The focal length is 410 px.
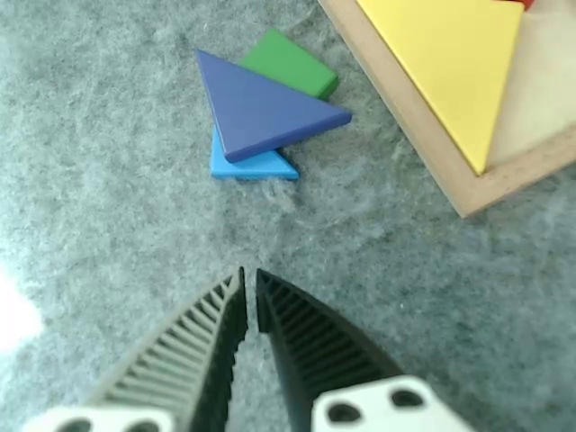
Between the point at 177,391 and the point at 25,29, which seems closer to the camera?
the point at 177,391

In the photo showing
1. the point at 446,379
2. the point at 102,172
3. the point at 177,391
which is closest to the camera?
the point at 177,391

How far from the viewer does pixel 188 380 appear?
84 millimetres

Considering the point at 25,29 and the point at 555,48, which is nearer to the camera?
the point at 555,48

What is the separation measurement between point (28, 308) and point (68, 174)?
56mm

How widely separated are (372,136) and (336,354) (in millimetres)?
88

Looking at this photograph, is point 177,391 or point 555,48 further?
point 555,48

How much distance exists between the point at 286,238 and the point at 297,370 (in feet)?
0.224

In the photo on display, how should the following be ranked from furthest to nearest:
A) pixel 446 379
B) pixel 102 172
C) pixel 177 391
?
pixel 102 172 → pixel 446 379 → pixel 177 391

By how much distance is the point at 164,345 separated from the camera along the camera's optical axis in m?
0.096

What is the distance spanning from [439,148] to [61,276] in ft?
0.501

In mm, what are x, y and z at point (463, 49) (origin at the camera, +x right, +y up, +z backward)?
(66, 57, -146)

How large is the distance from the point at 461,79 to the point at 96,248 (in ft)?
0.497

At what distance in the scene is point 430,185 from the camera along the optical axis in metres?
0.146

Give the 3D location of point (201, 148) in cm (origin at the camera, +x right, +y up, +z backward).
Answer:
(-3.1, 2.5, -16.6)

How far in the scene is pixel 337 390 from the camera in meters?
0.081

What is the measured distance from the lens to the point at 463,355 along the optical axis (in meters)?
0.136

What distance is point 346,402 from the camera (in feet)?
0.236

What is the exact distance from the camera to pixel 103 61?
184 mm

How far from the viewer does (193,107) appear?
0.170 meters

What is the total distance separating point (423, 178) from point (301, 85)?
0.057 meters

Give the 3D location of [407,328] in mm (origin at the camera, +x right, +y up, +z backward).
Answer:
(44, -40, -139)

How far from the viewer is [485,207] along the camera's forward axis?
141 millimetres
